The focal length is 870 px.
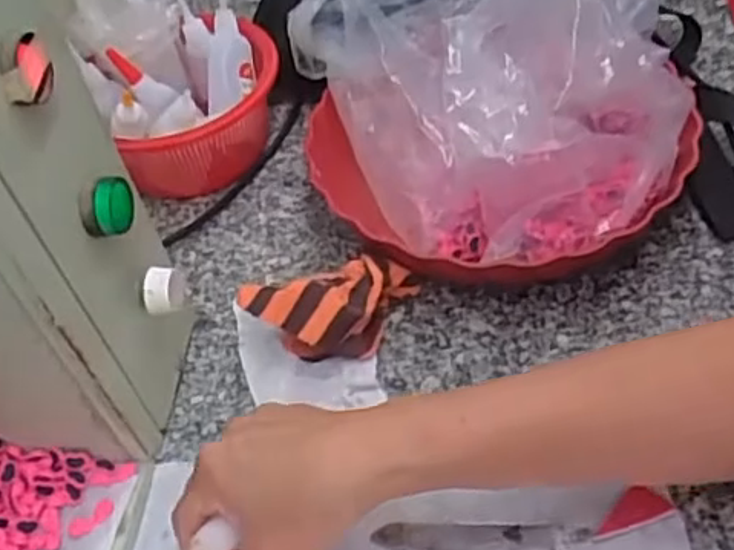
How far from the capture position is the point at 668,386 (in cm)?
37.3

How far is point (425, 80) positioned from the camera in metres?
0.580

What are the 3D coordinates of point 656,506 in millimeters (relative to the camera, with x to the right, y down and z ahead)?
(141, 113, 420)

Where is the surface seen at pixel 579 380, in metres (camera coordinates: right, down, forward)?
(0.093, 0.046, 0.379)

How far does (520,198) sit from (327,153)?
127 mm

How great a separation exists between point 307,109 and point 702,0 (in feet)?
1.100

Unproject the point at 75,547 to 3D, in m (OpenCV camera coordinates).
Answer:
(-0.144, 0.135, 0.434)

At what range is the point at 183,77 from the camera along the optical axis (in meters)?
0.636

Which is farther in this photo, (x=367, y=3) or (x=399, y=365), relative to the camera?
(x=367, y=3)

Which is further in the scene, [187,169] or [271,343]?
[187,169]

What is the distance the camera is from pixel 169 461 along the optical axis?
480mm

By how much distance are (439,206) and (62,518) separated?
0.273m

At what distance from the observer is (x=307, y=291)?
50.3cm

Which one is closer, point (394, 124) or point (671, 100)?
point (671, 100)

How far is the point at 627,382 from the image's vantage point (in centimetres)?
37.6

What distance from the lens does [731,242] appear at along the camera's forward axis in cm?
52.7

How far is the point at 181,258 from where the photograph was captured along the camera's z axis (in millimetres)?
589

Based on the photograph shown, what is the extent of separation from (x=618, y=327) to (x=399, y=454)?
195 millimetres

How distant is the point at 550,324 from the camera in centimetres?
50.7

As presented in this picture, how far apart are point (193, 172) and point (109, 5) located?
0.436 feet

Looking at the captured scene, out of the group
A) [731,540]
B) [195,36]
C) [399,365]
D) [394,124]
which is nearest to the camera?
[731,540]

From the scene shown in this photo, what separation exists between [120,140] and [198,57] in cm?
12.5

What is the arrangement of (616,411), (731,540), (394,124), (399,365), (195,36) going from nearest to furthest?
1. (616,411)
2. (731,540)
3. (399,365)
4. (394,124)
5. (195,36)
